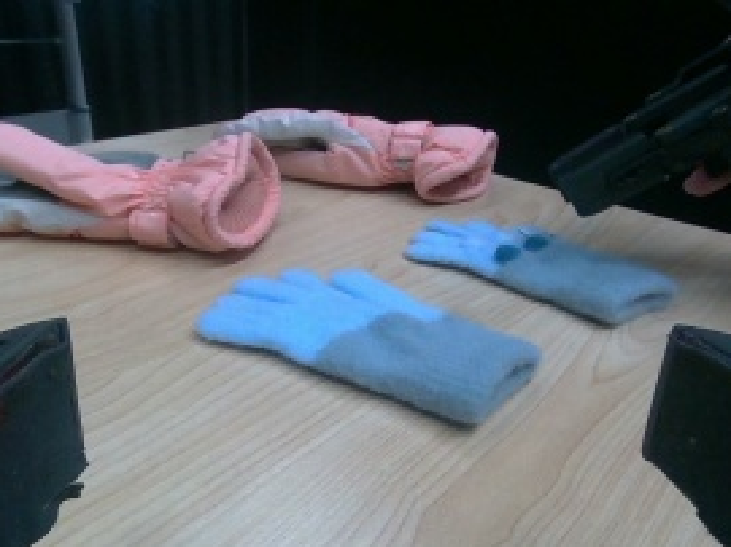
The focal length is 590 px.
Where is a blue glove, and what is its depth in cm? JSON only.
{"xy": [600, 286], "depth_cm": 28.2}
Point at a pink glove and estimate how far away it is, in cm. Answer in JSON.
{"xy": [198, 203], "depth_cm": 29.3}
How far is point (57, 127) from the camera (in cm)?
171.7
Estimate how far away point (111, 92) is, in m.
2.139
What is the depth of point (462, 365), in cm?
21.1
